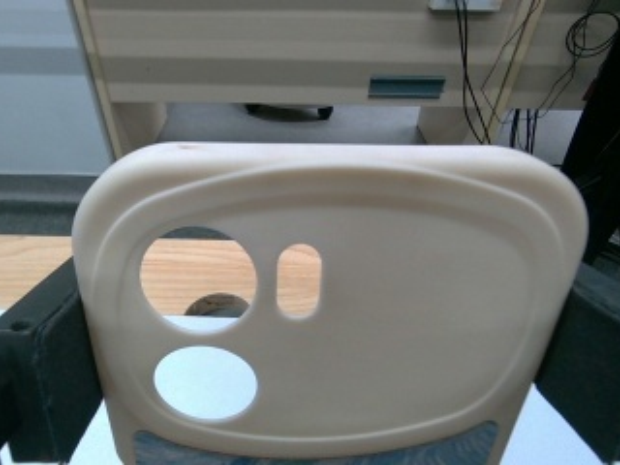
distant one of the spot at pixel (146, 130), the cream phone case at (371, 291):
spot at pixel (146, 130)
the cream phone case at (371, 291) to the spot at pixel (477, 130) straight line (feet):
4.6
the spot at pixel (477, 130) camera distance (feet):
4.4
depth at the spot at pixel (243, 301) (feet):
0.9
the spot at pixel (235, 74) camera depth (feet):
4.0
